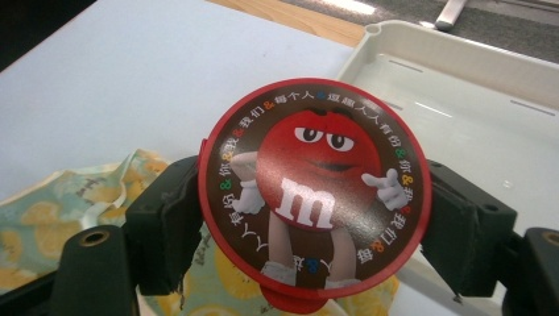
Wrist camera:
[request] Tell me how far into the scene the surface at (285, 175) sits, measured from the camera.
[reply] The depth is 0.081 metres.
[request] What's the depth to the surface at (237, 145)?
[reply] 0.084 metres or so.
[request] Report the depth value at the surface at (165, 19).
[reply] The surface at (165, 19) sits about 0.380 metres away.
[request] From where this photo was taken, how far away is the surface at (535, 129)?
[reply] Roughly 0.246 metres from the viewpoint.
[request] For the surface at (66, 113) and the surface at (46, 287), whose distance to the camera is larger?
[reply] That's the surface at (66, 113).
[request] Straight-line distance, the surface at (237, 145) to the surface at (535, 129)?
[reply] Close to 0.286 metres.
